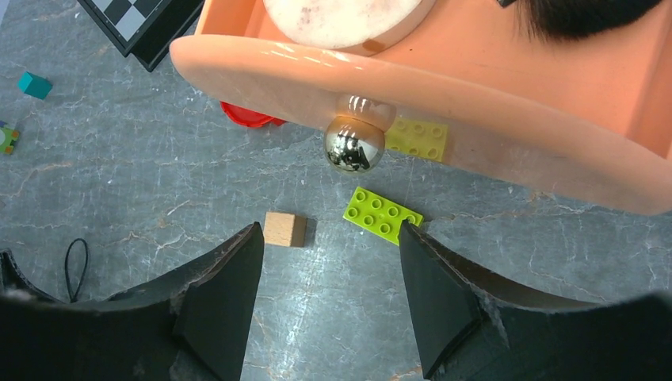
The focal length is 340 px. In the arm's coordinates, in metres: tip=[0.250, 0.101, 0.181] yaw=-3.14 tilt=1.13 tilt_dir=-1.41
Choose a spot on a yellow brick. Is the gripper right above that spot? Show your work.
Yellow brick: pixel (383, 216)
Where the gripper would land: (391, 248)
Gap right in the picture ≈ -0.004 m
Gap up in the picture ≈ 0.027 m
Picture right, in the arm's axes = (cos(yaw), sin(yaw)) = (cos(-3.14), sin(-3.14)) = (-1.000, -0.002)
Picture up, in the arm's axes = (-sin(yaw), cos(yaw)) = (0.002, -1.000)
Move = gap right × picture right + gap up × picture up = -0.004 × (-1.000, -0.002) + 0.027 × (0.002, -1.000) = (0.004, -0.027) m
Target = tip + move = (0.250, 0.101) + (0.004, -0.027) = (0.254, 0.074) m
Length of the move = √(0.004² + (-0.027)²) = 0.027 m
Lined up (within 0.02 m)? 0.027 ≥ 0.02, so no
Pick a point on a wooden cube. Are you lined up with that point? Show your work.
Wooden cube: pixel (285, 228)
Where the gripper would land: (391, 248)
Gap right in the picture ≈ -0.092 m
Gap up in the picture ≈ 0.017 m
Picture right, in the arm's axes = (cos(yaw), sin(yaw)) = (cos(-3.14), sin(-3.14)) = (-1.000, -0.002)
Picture up, in the arm's axes = (-sin(yaw), cos(yaw)) = (0.002, -1.000)
Move = gap right × picture right + gap up × picture up = -0.092 × (-1.000, -0.002) + 0.017 × (0.002, -1.000) = (0.092, -0.017) m
Target = tip + move = (0.250, 0.101) + (0.092, -0.017) = (0.342, 0.084) m
Length of the move = √(0.092² + (-0.017)²) = 0.094 m
Lined up (within 0.02 m)? 0.094 ≥ 0.02, so no
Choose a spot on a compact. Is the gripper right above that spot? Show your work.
Compact: pixel (341, 16)
Where the gripper would land: (391, 248)
Gap right in the picture ≈ 0.009 m (measured in the arm's xy plane; from this camera angle, the point appears left of the landing spot)
Gap up in the picture ≈ 0.092 m
Picture right, in the arm's axes = (cos(yaw), sin(yaw)) = (cos(-3.14), sin(-3.14)) = (-1.000, -0.002)
Picture up, in the arm's axes = (-sin(yaw), cos(yaw)) = (0.002, -1.000)
Move = gap right × picture right + gap up × picture up = 0.009 × (-1.000, -0.002) + 0.092 × (0.002, -1.000) = (-0.009, -0.092) m
Target = tip + move = (0.250, 0.101) + (-0.009, -0.092) = (0.241, 0.009) m
Length of the move = √((-0.009)² + (-0.092)²) = 0.092 m
Lined up (within 0.02 m)? 0.092 ≥ 0.02, so no
